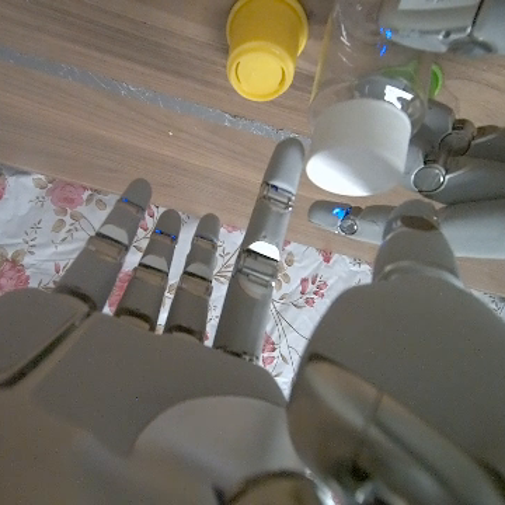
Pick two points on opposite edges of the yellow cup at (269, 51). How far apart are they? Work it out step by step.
Actual size ≈ 4.6 cm
Endpoints: (229, 51), (302, 51)
Size in the image = 302 - 229 = 73 px
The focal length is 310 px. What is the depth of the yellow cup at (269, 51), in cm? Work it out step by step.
Distance = focal length * actual size / size in the image = 310 * 4.6 / 73 = 19.5 cm
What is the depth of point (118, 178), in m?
0.465
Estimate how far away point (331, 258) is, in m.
0.589
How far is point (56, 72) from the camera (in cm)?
28.4
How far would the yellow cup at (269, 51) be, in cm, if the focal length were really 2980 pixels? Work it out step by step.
Distance = focal length * actual size / size in the image = 2980 * 4.6 / 73 = 187.8 cm
